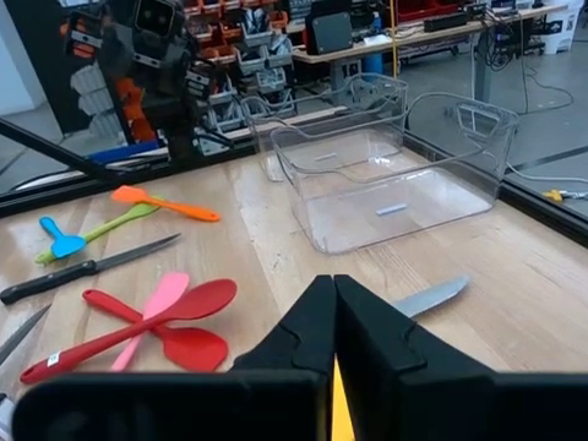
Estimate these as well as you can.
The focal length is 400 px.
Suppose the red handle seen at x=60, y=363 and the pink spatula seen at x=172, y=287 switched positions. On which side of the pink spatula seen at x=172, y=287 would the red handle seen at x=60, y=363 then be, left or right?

right

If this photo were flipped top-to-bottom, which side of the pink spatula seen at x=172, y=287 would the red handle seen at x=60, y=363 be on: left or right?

left

